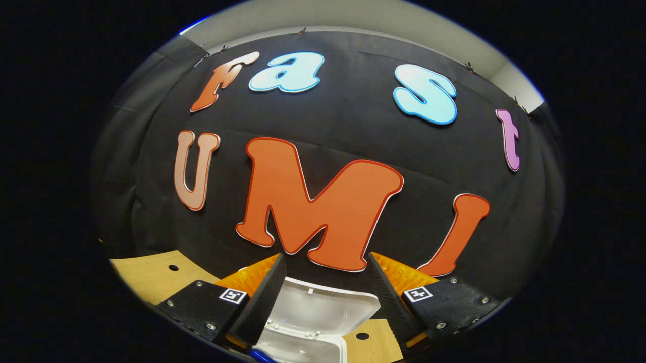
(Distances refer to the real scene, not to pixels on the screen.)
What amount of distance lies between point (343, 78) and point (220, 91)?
40.7 centimetres

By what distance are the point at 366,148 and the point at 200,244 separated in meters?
0.653

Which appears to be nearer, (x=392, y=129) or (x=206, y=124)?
(x=392, y=129)

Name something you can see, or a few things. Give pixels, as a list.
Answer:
- blue scrap (262, 356)
- lid (322, 309)

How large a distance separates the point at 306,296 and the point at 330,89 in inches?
17.11

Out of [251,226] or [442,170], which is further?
[251,226]

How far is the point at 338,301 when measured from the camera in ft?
0.450

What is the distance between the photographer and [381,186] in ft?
0.996

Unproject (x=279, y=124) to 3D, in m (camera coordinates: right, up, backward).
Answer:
(-0.103, 0.158, -0.335)

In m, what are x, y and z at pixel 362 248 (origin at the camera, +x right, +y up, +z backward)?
(0.082, -0.155, -0.320)

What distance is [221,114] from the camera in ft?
1.200

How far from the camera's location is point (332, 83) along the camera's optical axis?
0.316 meters

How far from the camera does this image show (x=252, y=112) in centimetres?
34.7

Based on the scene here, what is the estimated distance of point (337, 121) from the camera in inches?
12.44

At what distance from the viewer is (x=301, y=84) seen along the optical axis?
1.056 feet

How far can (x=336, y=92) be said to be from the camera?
1.032 ft

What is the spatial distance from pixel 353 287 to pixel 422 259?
0.652ft
